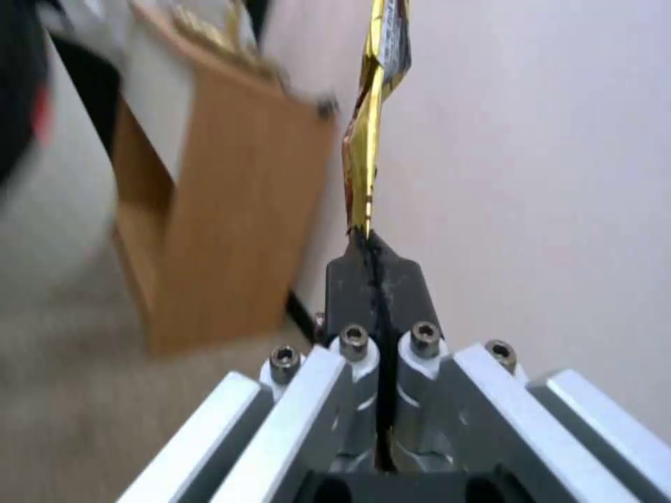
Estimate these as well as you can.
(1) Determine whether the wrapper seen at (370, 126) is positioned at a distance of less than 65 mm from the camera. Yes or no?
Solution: no
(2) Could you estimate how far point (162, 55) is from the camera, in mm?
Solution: 612
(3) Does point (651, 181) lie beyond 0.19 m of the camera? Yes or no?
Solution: yes
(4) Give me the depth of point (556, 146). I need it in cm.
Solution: 54.4
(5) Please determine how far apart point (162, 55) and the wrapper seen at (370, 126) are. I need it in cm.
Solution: 62.2
